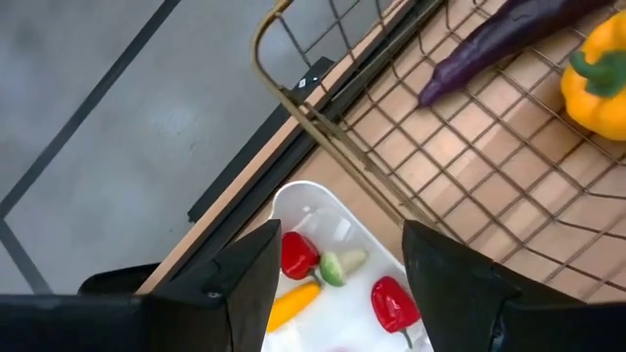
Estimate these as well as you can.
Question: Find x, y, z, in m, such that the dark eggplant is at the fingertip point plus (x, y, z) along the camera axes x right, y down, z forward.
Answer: (0.133, -0.127, 0.102)

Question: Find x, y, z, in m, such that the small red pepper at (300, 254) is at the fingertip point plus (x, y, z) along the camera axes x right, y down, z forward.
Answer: (-0.021, 0.038, 0.130)

